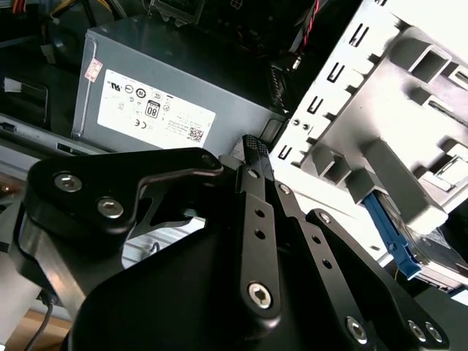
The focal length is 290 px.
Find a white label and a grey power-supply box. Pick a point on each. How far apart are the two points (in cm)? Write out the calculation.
White label: at (137, 110), depth ≈ 20.2 cm
Grey power-supply box: at (163, 85), depth ≈ 19.2 cm
Difference in the image plane ≈ 2.5 cm
Depth difference = 20.2 − 19.2 = 1.0 cm
Distance = √(difference in the image plane² + depth difference²) = √(2.5² + 1.0²) = 2.7 cm
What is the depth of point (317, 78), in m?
0.170
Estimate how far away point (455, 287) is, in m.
0.300
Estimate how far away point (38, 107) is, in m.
0.207
